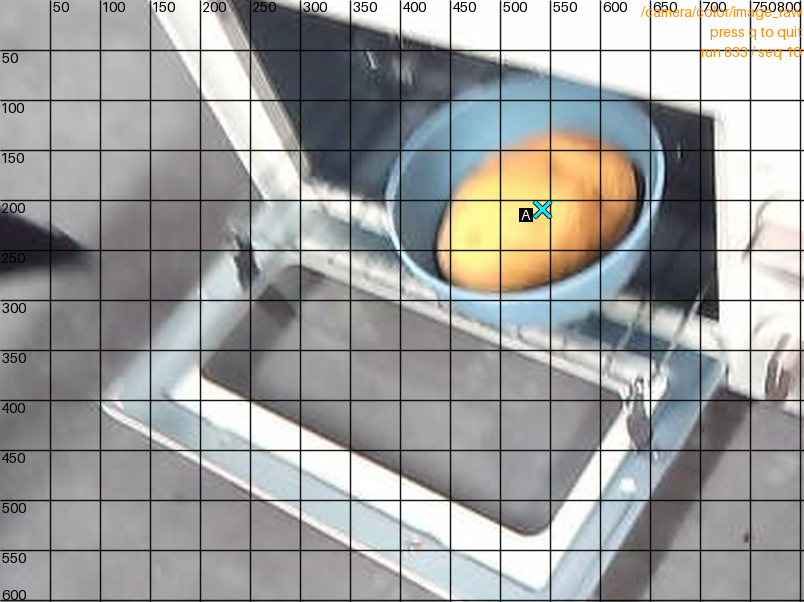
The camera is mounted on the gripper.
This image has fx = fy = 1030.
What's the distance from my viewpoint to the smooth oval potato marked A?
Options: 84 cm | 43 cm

43 cm

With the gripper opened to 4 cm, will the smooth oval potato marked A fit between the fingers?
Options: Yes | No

No

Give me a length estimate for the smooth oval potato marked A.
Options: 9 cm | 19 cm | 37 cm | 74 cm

9 cm

